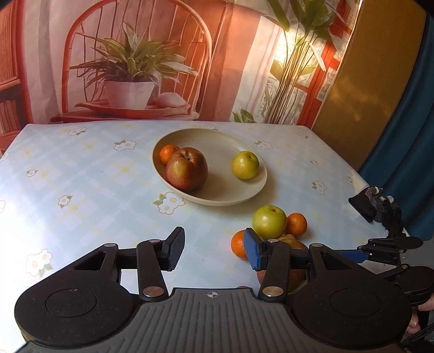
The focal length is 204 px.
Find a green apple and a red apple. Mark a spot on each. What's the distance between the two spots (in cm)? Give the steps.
Green apple: at (245, 164), depth ≈ 32.2 cm
Red apple: at (187, 172), depth ≈ 26.3 cm
Difference across the image ≈ 8.5 cm
Depth difference = 32.2 - 26.3 = 5.9 cm
Distance = sqrt(difference across the image^2 + depth difference^2) = sqrt(8.5^2 + 5.9^2) = 10.3 cm
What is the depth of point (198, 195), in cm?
30.0
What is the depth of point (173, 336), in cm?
4.1
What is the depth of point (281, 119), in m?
0.705
